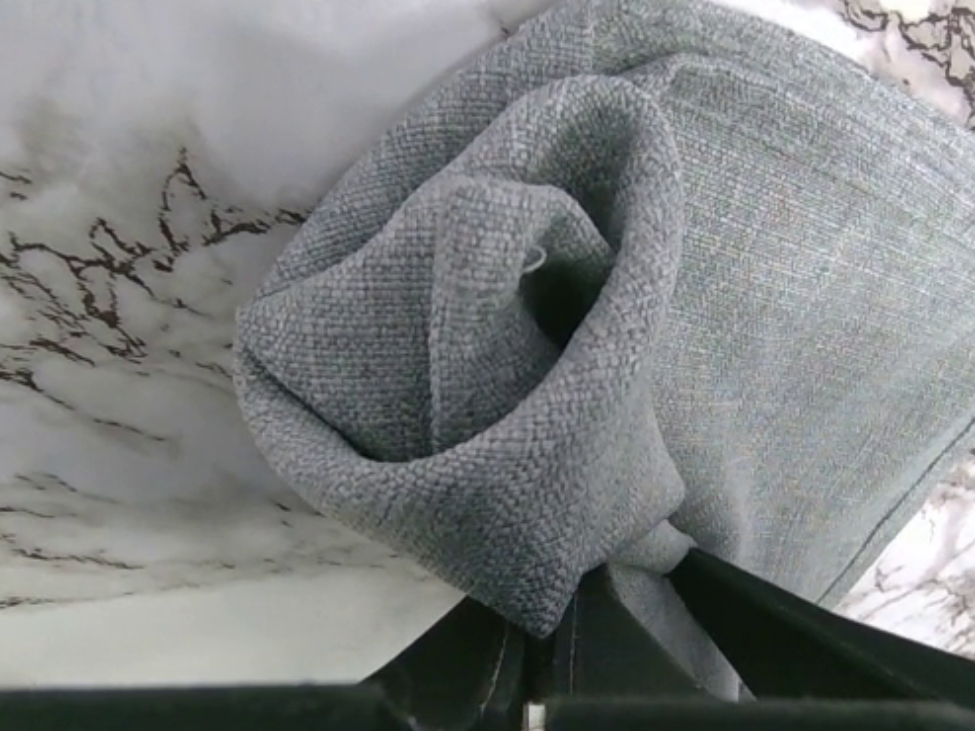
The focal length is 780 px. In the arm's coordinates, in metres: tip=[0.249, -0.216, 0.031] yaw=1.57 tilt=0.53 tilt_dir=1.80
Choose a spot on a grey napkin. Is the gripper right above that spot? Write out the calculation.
Grey napkin: at (668, 289)
Going straight down, the gripper lands at: (512, 496)
Offset right in the image: about 0.014 m
Offset up in the image: about 0.060 m
Image right, in the arm's axes = (cos(yaw), sin(yaw)) = (cos(1.57), sin(1.57)) = (0.001, 1.000)
Image up, in the arm's axes = (-sin(yaw), cos(yaw)) = (-1.000, 0.001)
Move = offset right * image right + offset up * image up = 0.014 * (0.001, 1.000) + 0.060 * (-1.000, 0.001) = (-0.060, 0.014) m
Target = tip + move = (0.249, -0.216) + (-0.060, 0.014) = (0.189, -0.202) m
Length of the move = sqrt((-0.060)^2 + 0.014^2) = 0.062 m
Lined up (within 0.02 m)? 0.062 >= 0.02, so no
